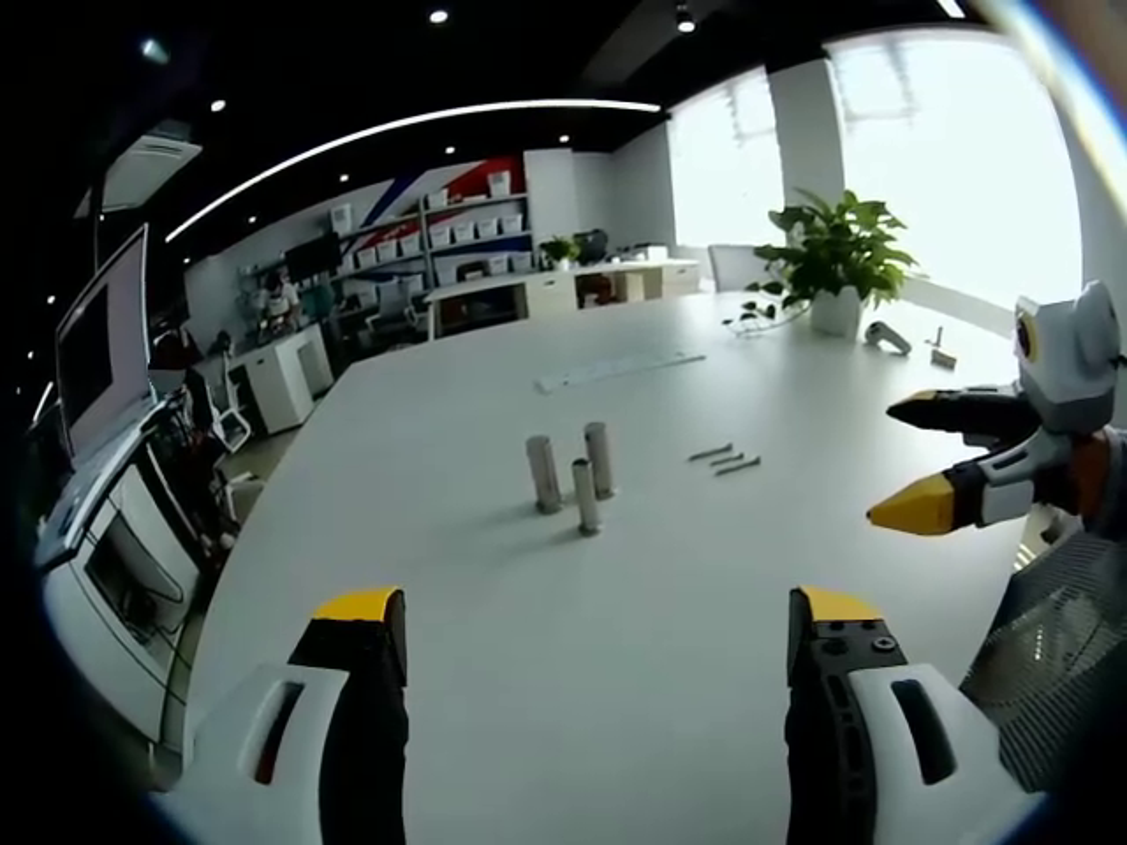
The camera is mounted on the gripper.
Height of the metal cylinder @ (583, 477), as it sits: 59 mm
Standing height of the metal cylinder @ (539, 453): 64 mm
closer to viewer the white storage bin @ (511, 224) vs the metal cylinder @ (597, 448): the metal cylinder
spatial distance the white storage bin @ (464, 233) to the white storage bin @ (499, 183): 894 mm
